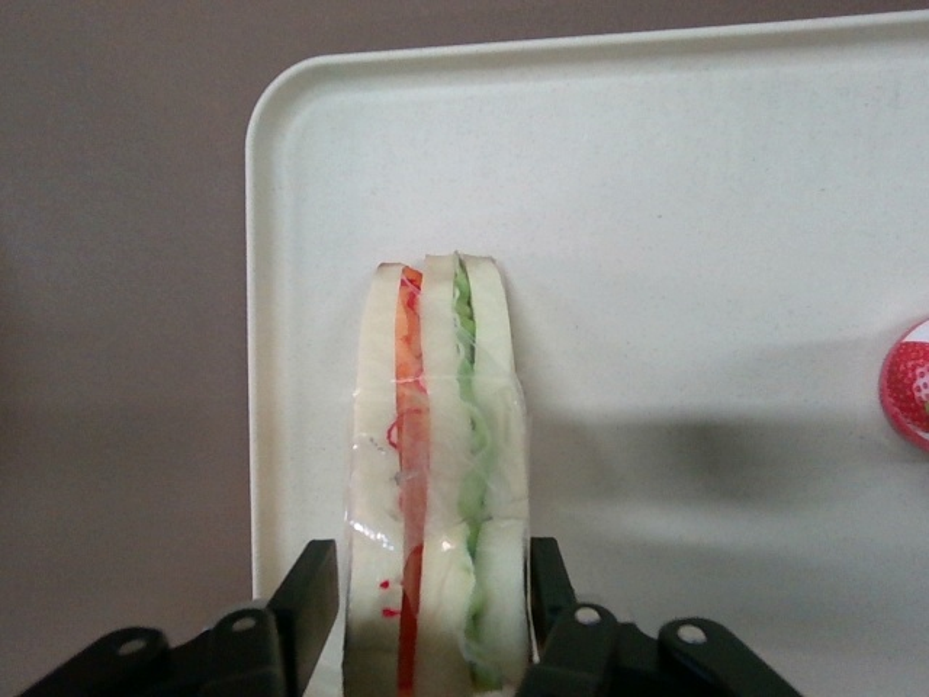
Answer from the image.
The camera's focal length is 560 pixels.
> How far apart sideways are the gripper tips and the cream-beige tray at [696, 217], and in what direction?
It's 0.093 m to the right.
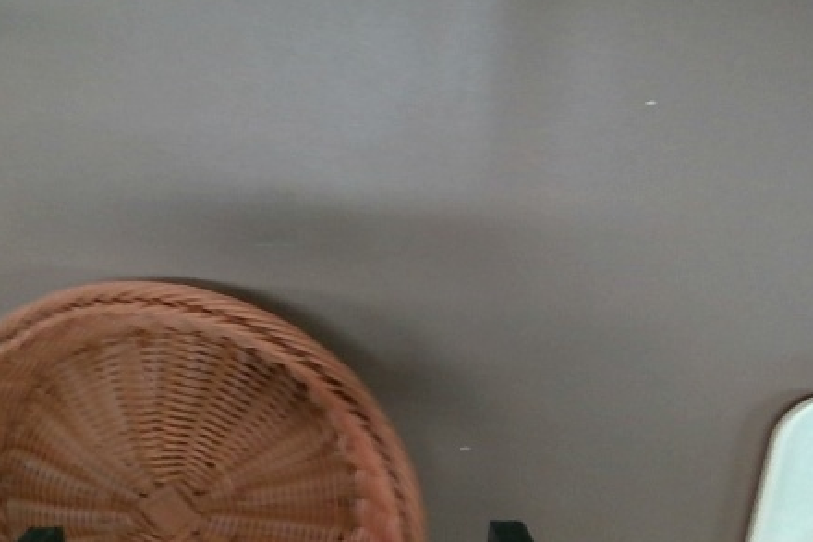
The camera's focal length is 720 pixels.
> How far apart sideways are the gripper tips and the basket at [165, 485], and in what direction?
It's 0.084 m to the left.
